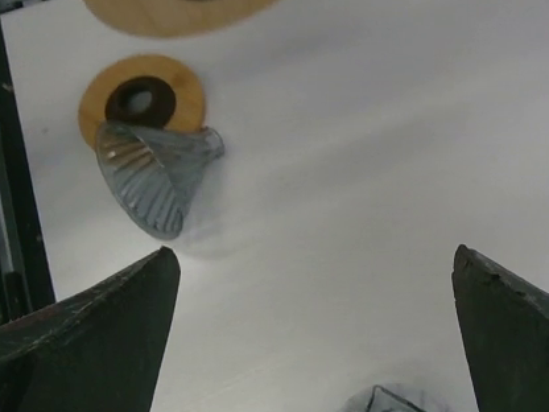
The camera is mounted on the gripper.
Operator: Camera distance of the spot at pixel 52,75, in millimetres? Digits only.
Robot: 546
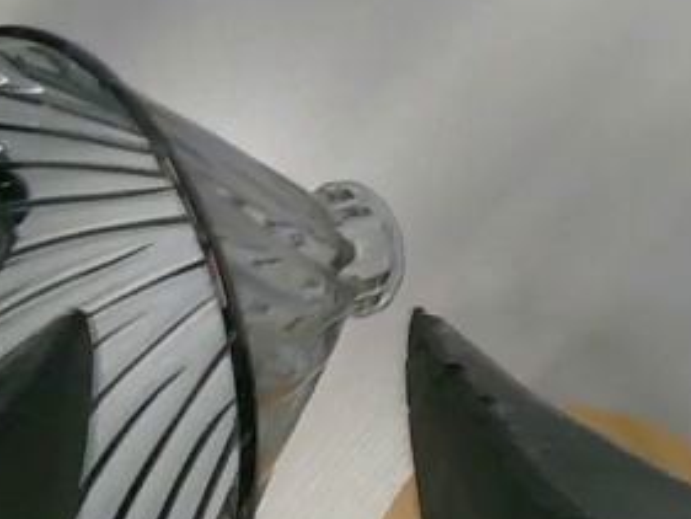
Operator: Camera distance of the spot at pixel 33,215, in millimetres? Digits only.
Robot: 196
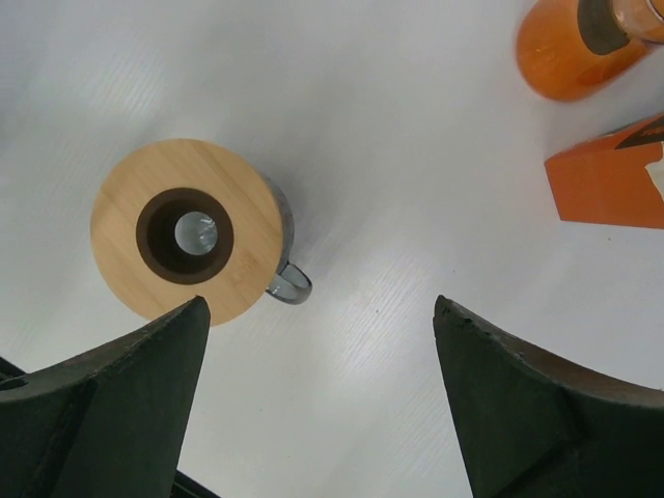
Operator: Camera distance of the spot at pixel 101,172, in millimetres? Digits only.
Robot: 349
